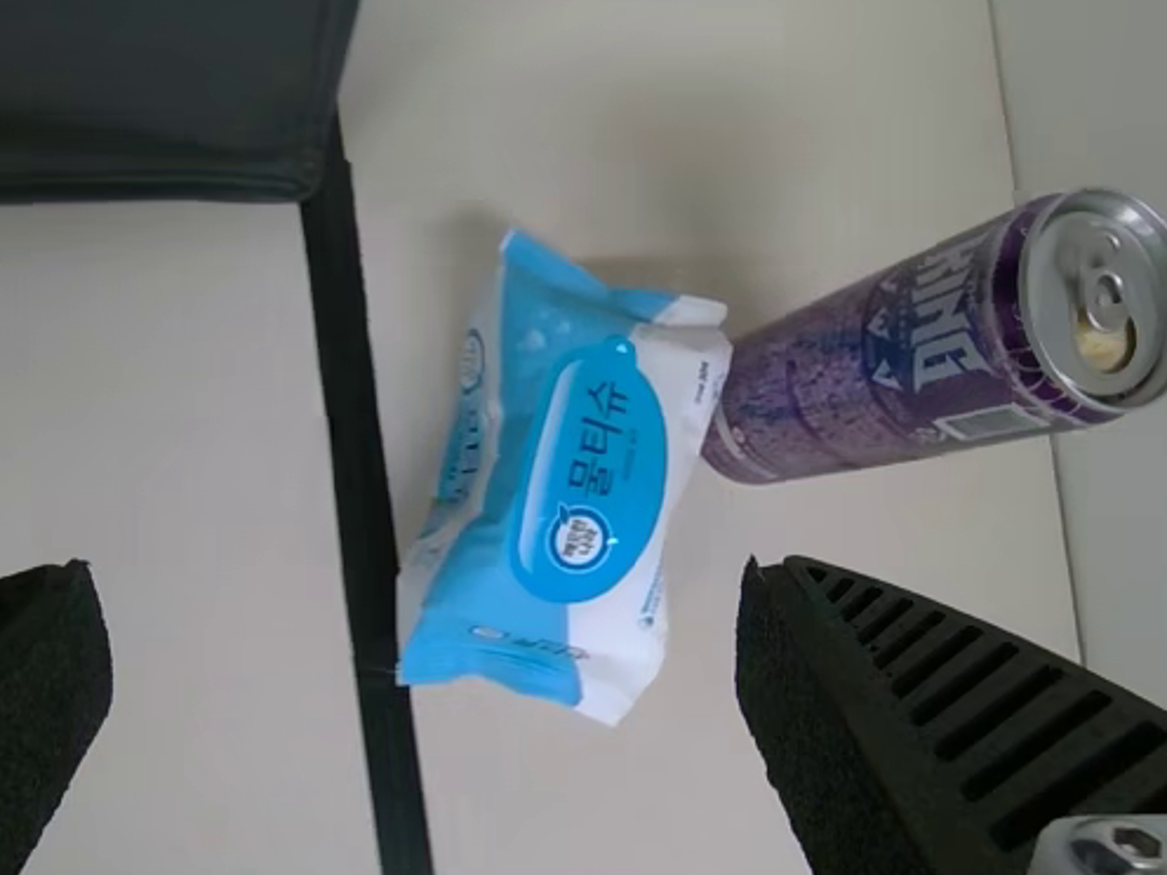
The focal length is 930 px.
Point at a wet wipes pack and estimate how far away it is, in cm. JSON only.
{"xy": [591, 382], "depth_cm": 28.0}
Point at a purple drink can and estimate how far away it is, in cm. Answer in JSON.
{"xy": [1045, 318], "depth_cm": 21.6}
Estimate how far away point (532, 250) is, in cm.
30.0
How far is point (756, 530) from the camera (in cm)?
36.0
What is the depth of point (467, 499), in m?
0.294
